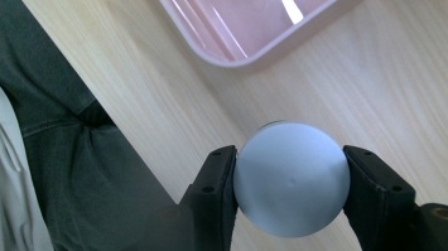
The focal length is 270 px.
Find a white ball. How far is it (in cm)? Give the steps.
Position in the image: (292, 175)
Edge pixels: (291, 122), (291, 236)
Apparent span = 236 - 122 = 114 px
Real span ~ 3.9 cm
Distance from the camera = focal length * real span / apparent span = 270 * 3.9 / 114 = 9.2 cm
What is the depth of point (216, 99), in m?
0.274
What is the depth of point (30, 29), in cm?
33.7
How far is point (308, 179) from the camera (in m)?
0.091
